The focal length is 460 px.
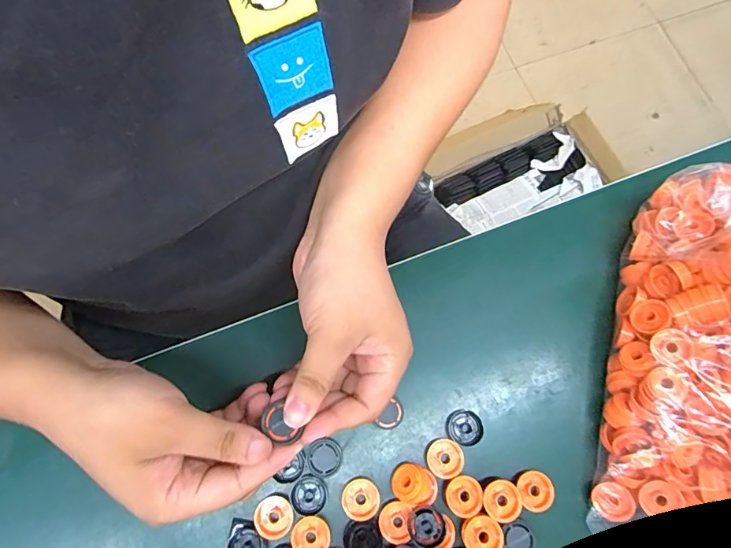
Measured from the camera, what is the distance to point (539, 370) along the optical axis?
0.352 metres

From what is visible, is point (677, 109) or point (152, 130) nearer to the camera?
point (152, 130)

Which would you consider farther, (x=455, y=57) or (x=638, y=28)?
(x=638, y=28)

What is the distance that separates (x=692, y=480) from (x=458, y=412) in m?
0.153

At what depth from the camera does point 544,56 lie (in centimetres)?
140.3

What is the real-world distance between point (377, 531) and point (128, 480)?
0.546ft

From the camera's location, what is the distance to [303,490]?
12.55 inches

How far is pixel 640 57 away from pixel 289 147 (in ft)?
4.995

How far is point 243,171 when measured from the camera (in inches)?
10.07

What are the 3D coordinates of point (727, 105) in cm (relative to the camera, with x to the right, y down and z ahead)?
(103.0, -47.8, 129.6)

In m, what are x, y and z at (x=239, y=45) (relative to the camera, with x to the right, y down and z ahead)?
(-0.054, -0.099, 0.196)

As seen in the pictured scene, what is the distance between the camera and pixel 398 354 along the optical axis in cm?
27.5

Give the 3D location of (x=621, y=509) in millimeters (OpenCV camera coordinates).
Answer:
(175, 160, 311)

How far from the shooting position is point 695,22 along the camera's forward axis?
1396 millimetres

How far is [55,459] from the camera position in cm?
32.3

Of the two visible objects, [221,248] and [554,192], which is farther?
[554,192]

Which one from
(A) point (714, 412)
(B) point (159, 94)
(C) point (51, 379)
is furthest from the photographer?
(A) point (714, 412)

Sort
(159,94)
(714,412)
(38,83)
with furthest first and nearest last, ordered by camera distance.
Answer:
(714,412) > (159,94) > (38,83)

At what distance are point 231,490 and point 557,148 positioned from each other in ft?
3.505

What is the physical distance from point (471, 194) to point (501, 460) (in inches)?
31.60

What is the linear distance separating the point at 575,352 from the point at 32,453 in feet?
1.334

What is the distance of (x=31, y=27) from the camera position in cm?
15.6

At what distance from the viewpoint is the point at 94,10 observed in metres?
0.159
